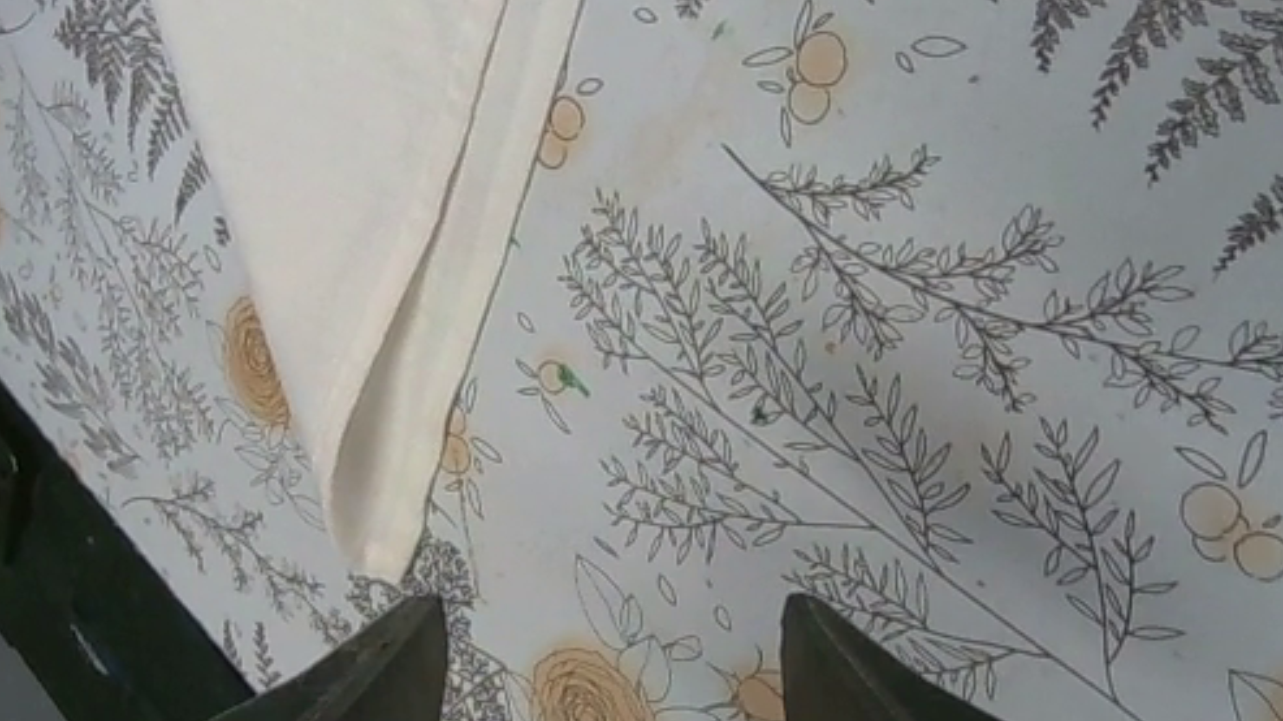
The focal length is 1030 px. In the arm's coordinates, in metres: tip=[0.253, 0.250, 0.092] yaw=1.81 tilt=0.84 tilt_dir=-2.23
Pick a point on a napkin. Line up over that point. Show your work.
Napkin: pixel (368, 6)
Spot straight below the gripper: (831, 503)
Error right in the picture ≈ -0.126 m
Error up in the picture ≈ 0.109 m
Picture right, in the arm's axes = (cos(yaw), sin(yaw)) = (cos(1.81), sin(1.81)) = (-0.237, 0.972)
Picture up, in the arm's axes = (-sin(yaw), cos(yaw)) = (-0.972, -0.237)
Move = error right · picture right + error up · picture up = -0.126 · (-0.237, 0.972) + 0.109 · (-0.972, -0.237) = (-0.076, -0.148) m
New position = tip + move = (0.253, 0.250) + (-0.076, -0.148) = (0.177, 0.102) m
Distance to move = √((-0.076)² + (-0.148)²) = 0.166 m
Already lined up (within 0.02 m)? 0.166 ≥ 0.02, so no
